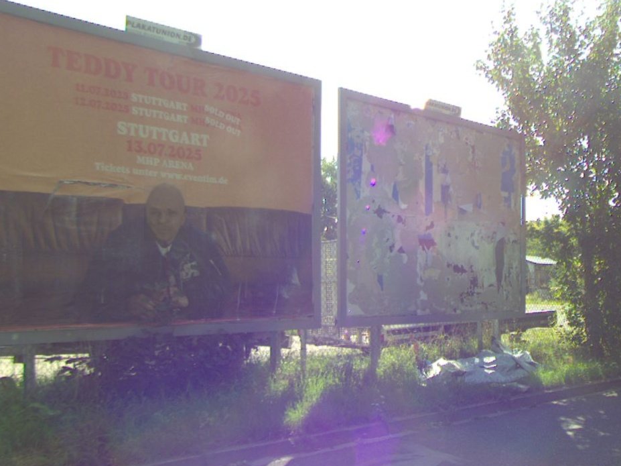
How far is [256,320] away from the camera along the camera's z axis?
279 inches

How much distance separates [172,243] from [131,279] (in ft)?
1.68

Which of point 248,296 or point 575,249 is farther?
point 575,249

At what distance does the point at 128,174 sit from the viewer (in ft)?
20.9

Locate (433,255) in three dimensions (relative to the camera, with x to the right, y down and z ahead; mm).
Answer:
(1651, 299, 8834)

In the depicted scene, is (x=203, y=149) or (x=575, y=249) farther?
(x=575, y=249)

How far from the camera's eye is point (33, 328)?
581cm

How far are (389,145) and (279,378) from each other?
3196mm

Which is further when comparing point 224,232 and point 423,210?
point 423,210

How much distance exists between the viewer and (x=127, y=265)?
20.5ft

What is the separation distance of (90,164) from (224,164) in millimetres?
1368

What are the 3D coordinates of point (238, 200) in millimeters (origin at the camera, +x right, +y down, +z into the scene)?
(-741, -322, 7079)

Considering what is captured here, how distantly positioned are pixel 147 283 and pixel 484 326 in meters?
5.20

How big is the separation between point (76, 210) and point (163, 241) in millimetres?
846

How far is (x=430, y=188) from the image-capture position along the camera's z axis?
888cm

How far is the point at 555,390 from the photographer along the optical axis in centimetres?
818

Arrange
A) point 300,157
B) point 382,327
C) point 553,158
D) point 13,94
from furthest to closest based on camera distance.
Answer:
point 553,158
point 382,327
point 300,157
point 13,94

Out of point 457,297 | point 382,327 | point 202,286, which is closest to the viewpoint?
point 202,286

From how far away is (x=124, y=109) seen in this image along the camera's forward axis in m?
6.39

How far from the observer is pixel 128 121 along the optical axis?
639 centimetres

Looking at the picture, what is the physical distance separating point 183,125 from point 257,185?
991 millimetres

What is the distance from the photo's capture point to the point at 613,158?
10.7m

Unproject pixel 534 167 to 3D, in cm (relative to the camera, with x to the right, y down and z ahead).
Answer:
(419, -116, 1229)
